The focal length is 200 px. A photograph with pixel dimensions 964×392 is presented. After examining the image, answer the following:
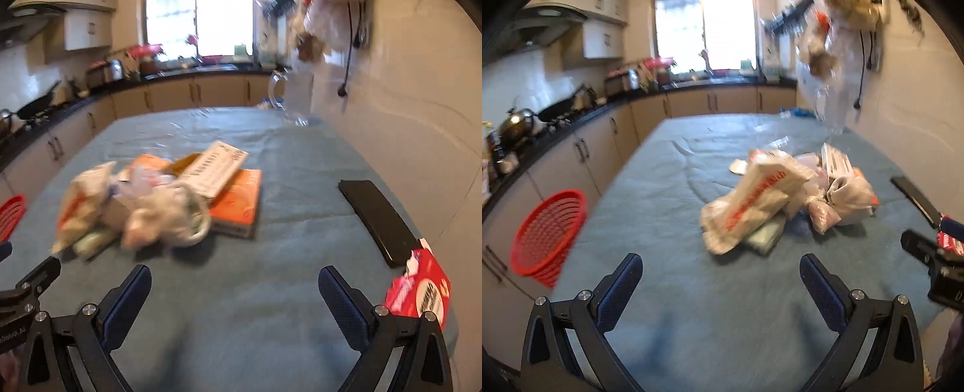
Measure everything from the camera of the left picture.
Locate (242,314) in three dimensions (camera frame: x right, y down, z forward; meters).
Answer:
(0.002, 0.102, 0.154)

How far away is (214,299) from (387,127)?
574mm

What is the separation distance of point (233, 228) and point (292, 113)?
43.4 centimetres

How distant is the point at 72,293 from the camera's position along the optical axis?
14.2 centimetres

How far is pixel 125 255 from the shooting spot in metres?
0.19

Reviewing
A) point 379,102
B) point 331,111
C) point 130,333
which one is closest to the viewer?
point 130,333

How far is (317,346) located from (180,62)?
7.194 ft

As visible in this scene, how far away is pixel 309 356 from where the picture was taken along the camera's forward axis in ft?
0.39

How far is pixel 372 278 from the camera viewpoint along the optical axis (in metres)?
0.18

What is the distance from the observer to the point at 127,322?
6.6 cm

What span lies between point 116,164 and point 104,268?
253mm

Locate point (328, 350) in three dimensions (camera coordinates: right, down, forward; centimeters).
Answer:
(7.7, 13.1, 12.2)

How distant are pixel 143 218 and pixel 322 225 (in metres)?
0.21

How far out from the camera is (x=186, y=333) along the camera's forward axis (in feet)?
0.44

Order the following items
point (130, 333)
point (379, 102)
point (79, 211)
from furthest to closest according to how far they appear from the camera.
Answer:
point (379, 102) > point (79, 211) > point (130, 333)

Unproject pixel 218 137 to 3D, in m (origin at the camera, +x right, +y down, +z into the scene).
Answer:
(-0.049, -0.132, 0.437)

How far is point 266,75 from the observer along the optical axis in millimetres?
1296

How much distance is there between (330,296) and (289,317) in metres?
0.08

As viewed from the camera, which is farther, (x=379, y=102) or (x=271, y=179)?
(x=379, y=102)

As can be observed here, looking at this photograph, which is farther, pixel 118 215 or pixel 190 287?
pixel 118 215

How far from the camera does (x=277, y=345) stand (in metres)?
0.13

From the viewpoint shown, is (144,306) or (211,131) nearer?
(144,306)

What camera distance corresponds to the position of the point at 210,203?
219 millimetres
